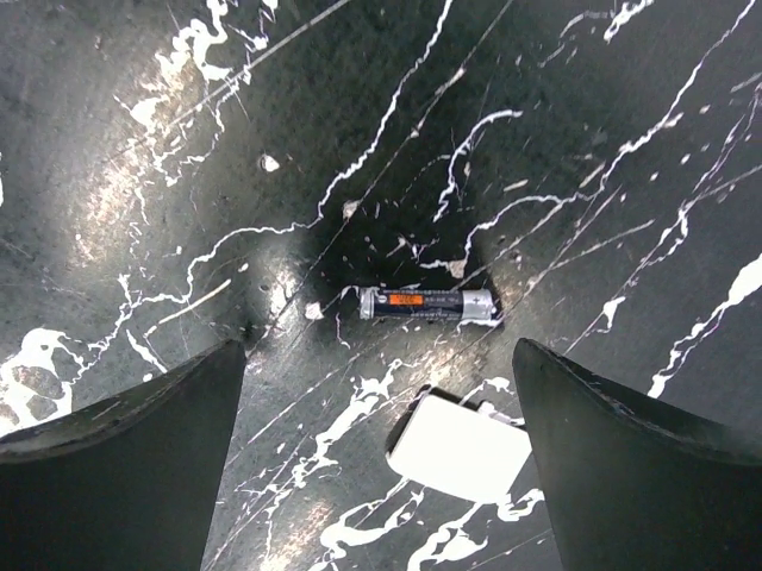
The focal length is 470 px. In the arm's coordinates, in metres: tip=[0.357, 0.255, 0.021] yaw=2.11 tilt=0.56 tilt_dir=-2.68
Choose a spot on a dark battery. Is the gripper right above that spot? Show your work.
Dark battery: pixel (426, 303)
Spot straight below the gripper: (378, 336)
Offset right in the picture ≈ 0.015 m
Offset up in the picture ≈ 0.014 m
Picture right, in the arm's axes = (cos(yaw), sin(yaw)) = (cos(2.11), sin(2.11)) = (-0.513, 0.858)
Picture up, in the arm's axes = (-sin(yaw), cos(yaw)) = (-0.858, -0.513)
Move = offset right × picture right + offset up × picture up = 0.015 × (-0.513, 0.858) + 0.014 × (-0.858, -0.513) = (-0.020, 0.006) m
Goal = tip + move = (0.357, 0.255) + (-0.020, 0.006) = (0.337, 0.261) m
Length of the move = √((-0.020)² + 0.006²) = 0.021 m
Lined up (within 0.02 m)? 0.021 ≥ 0.02, so no
